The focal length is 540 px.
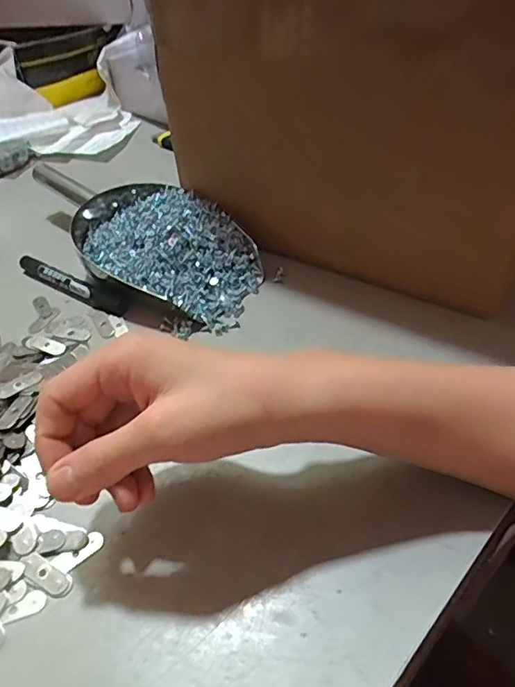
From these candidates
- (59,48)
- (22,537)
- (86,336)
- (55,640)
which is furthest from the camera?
(59,48)

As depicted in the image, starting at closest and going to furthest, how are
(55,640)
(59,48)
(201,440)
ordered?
(201,440), (55,640), (59,48)

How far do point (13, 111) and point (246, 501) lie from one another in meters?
0.71

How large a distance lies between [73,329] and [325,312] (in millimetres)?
207

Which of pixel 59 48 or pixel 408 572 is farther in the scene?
pixel 59 48

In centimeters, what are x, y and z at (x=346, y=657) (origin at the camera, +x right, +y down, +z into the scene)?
(4.3, 15.1, 25.7)

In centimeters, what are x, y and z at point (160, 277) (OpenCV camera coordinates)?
(-8.1, -5.5, 44.8)

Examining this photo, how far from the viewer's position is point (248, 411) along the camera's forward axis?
24.7 centimetres

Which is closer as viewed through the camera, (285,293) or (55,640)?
(55,640)

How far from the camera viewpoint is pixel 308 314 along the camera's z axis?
43.8 centimetres

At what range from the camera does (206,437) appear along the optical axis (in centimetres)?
24.3

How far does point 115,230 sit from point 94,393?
26.3cm

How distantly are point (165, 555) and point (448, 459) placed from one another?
0.16 m

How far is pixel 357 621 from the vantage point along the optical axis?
26.8cm

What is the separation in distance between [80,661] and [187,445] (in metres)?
0.12

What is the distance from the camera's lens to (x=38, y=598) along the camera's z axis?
0.28 meters

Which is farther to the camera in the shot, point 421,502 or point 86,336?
point 86,336

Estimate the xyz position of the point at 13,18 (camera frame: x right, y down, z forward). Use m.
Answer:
(-0.392, -0.522, 0.862)

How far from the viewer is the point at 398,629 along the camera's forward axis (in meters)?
0.27

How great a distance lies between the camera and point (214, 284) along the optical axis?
1.523 feet

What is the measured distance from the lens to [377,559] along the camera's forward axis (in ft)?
0.95

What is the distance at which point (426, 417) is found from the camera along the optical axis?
268 mm

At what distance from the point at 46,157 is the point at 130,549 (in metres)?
0.56
